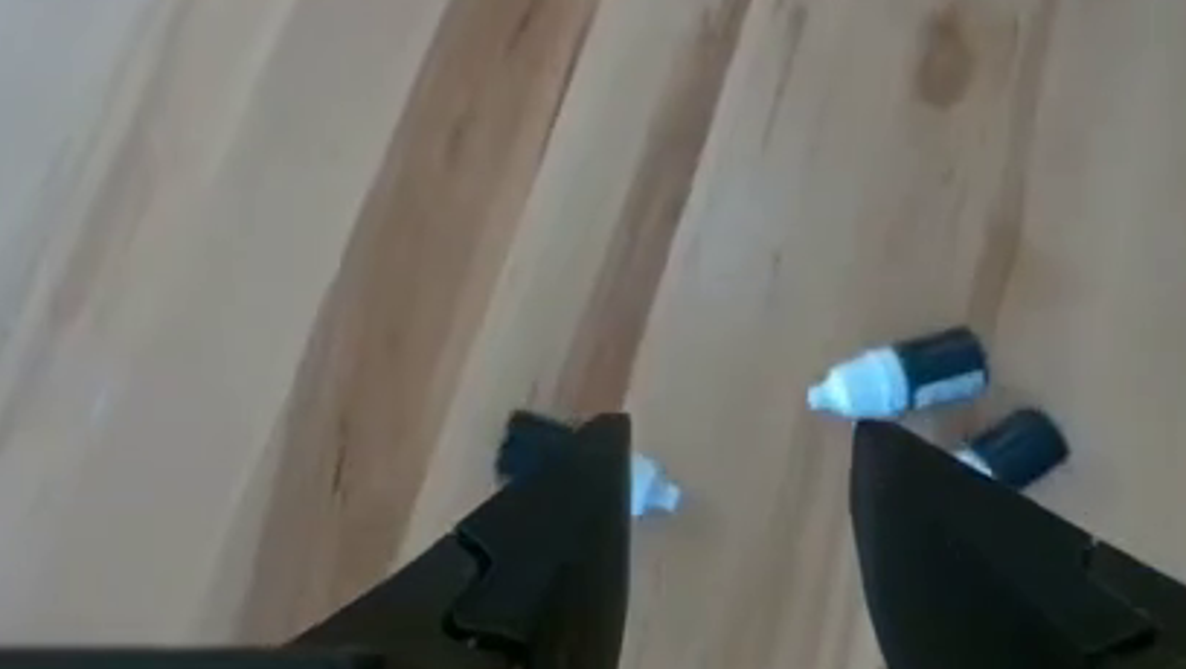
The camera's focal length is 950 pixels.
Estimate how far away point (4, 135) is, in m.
0.268
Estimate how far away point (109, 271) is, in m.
0.262
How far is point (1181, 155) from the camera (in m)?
0.299
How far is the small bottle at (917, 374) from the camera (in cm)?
26.4
